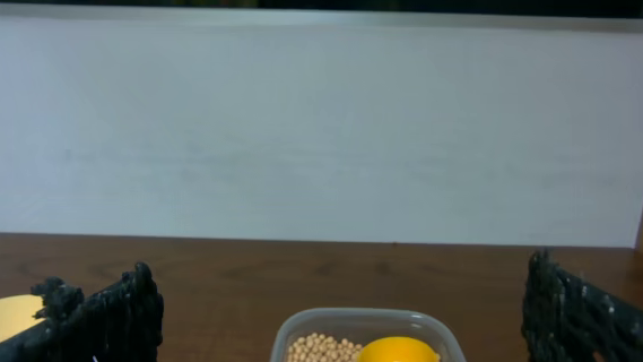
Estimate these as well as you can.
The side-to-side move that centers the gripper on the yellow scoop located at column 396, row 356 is 0.054 m to the right.
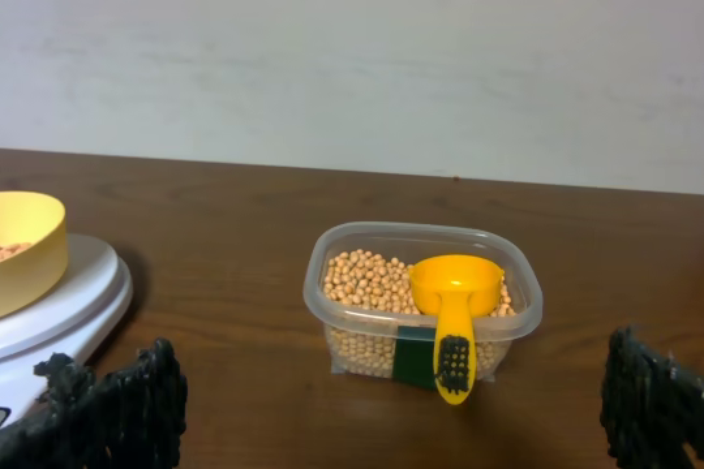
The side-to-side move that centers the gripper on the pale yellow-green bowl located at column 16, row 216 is 0.293 m to the left.
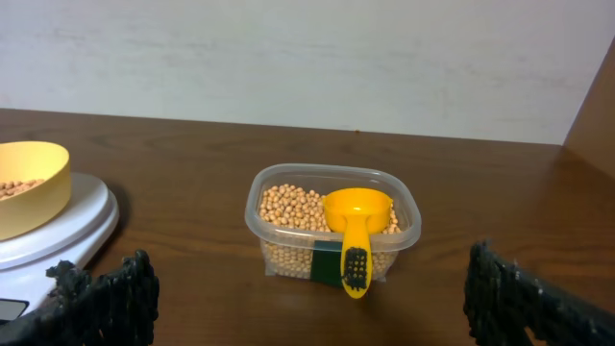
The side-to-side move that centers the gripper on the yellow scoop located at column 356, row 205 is 0.051 m to the right.
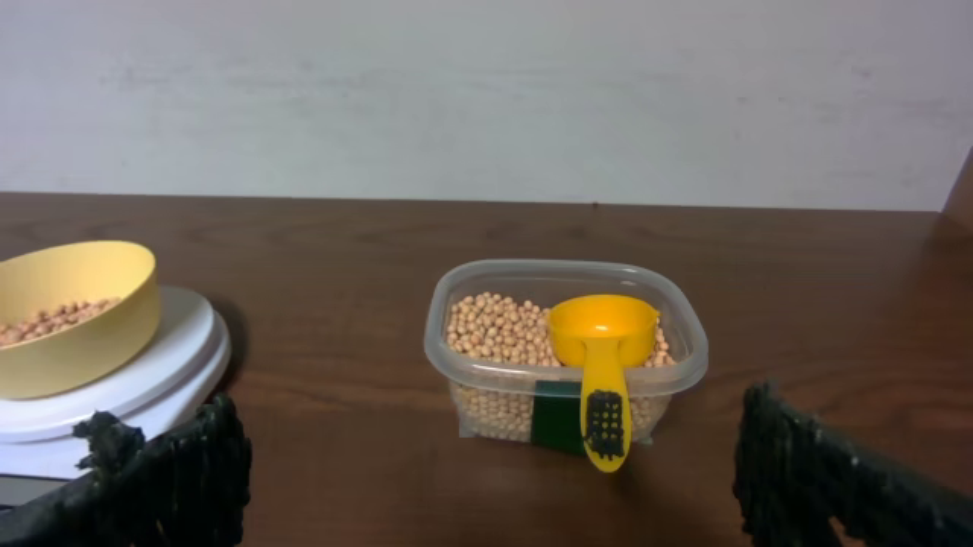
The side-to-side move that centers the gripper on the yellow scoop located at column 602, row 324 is 0.075 m to the right.
